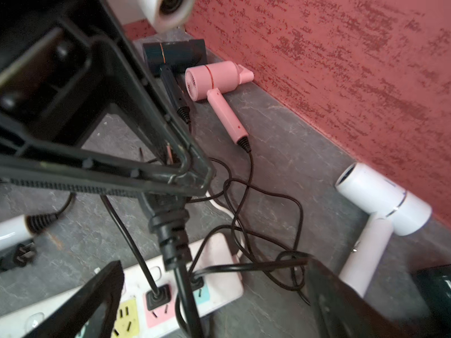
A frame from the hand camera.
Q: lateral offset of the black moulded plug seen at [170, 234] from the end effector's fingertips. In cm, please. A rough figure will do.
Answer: Left by 2 centimetres
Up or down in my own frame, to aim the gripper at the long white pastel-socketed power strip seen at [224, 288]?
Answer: Down
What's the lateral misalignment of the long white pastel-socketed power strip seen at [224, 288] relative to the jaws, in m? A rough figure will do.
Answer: Right by 0.01 metres
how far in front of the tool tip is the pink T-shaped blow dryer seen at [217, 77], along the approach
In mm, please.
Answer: 394 millimetres
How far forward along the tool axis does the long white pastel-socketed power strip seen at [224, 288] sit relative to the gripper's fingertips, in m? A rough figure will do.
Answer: 0.09 metres
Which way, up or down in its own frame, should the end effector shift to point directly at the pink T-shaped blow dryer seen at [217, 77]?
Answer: Up
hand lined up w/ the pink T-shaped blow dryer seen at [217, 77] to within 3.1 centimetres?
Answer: No
